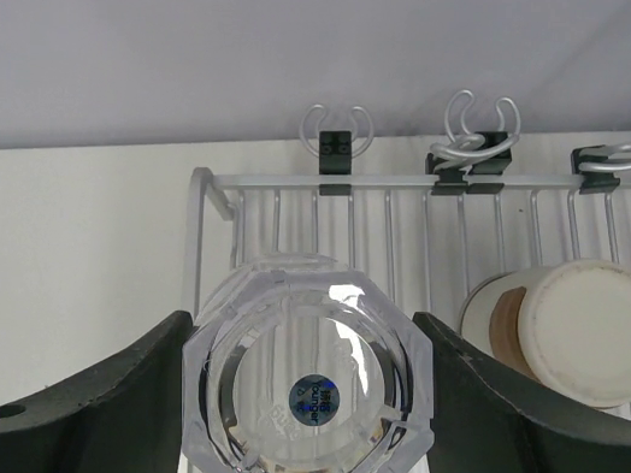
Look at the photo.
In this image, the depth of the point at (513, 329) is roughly 21.4 centimetres.
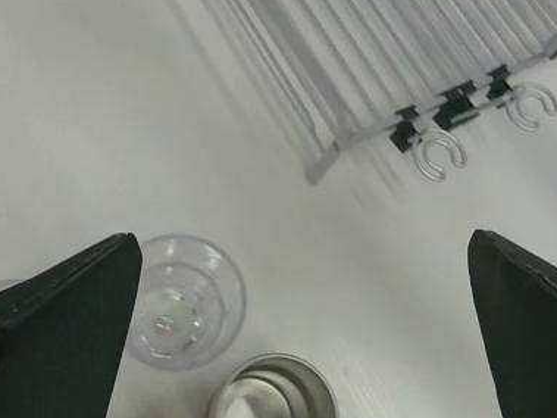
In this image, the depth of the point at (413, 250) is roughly 50.9 centimetres.
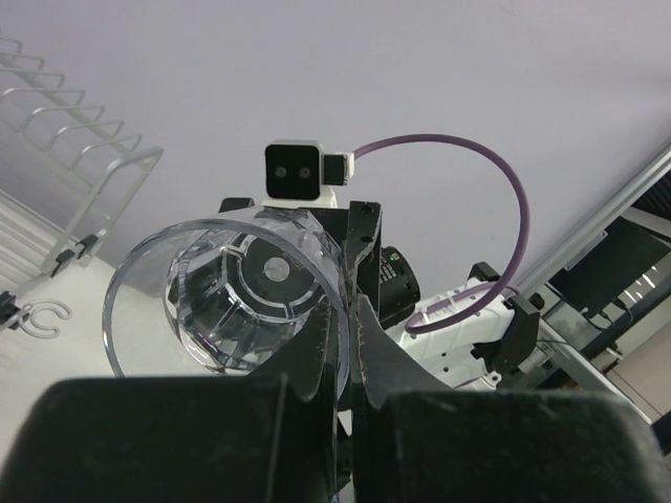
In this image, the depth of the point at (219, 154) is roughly 68.7 centimetres.
